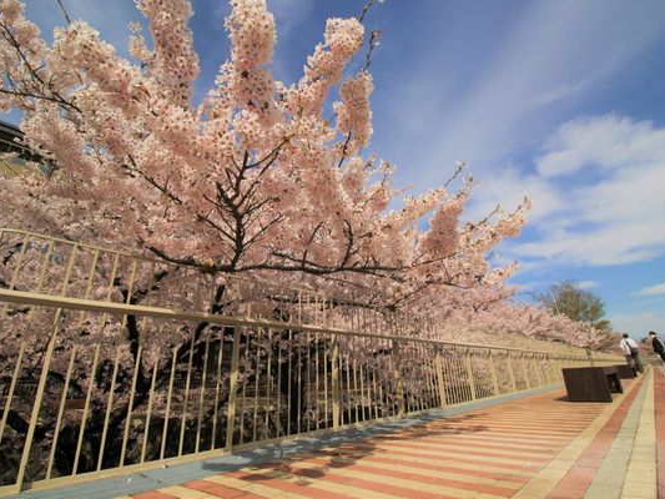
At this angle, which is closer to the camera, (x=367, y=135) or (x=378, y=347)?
(x=367, y=135)

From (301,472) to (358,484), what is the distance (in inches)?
26.2

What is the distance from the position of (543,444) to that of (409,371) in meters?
4.02

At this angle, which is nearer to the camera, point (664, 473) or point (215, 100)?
point (664, 473)

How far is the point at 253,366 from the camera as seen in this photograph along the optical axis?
9.68 metres

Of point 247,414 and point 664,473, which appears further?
point 247,414

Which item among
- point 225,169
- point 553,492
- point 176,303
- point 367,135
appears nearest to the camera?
point 553,492

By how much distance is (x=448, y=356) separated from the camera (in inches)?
325

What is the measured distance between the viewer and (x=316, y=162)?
4283mm

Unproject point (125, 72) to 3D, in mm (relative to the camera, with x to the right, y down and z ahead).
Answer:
(-2122, -1809, 3779)

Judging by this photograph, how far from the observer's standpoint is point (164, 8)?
155 inches

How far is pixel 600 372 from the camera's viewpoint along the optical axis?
7.38 metres

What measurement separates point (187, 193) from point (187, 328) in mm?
3414

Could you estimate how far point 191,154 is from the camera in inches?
140

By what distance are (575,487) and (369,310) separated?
468cm

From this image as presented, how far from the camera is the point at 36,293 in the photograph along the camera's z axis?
2.75 m

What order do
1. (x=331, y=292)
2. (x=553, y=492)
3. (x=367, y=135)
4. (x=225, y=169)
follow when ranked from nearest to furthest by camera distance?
(x=553, y=492)
(x=225, y=169)
(x=367, y=135)
(x=331, y=292)

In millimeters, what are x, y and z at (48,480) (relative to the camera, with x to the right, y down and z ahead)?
(-2091, 1700, 2706)

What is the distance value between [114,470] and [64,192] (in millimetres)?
5161

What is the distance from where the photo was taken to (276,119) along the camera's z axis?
391 centimetres

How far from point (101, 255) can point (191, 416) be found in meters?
4.60

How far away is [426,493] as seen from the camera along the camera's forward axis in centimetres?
250

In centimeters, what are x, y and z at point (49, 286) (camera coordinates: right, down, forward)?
(-549, 71, 713)
